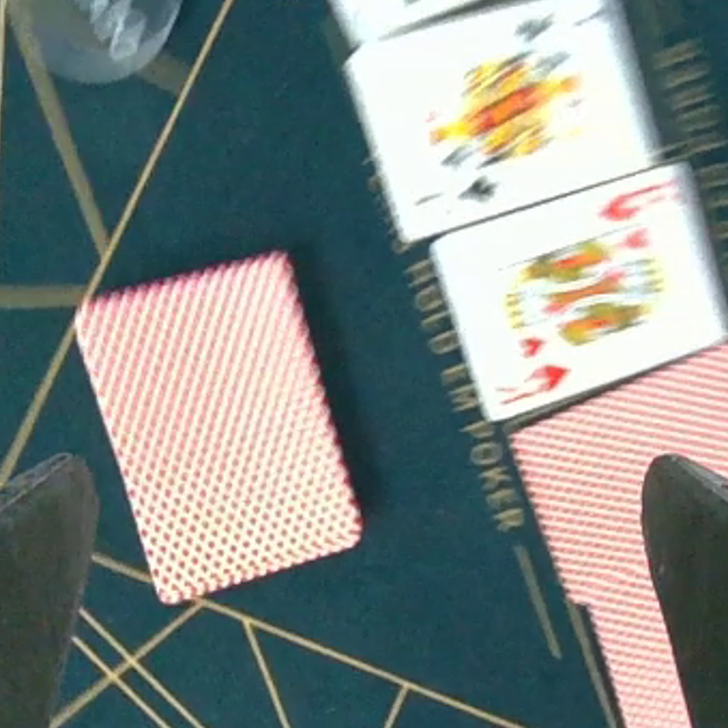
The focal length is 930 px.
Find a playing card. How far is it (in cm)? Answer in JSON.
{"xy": [503, 93], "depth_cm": 30.8}
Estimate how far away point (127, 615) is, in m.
0.288
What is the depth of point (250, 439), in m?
0.286
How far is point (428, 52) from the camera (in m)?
0.303
